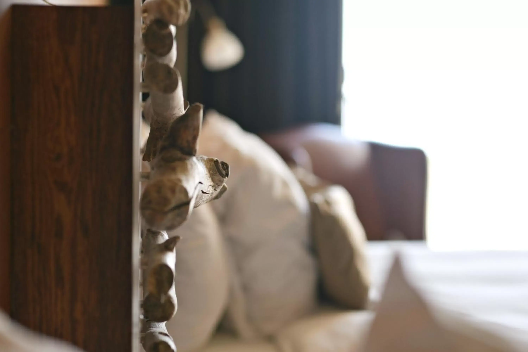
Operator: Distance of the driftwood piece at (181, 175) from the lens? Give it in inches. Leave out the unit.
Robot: 39.0
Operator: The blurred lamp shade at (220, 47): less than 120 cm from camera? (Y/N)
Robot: N
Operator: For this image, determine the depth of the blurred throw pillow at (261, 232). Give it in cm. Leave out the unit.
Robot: 162.0
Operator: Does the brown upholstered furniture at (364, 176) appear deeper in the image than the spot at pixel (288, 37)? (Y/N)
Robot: N
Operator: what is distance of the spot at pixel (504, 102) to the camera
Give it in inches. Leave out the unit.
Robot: 125.6
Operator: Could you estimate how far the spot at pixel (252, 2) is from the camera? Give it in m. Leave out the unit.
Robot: 3.093
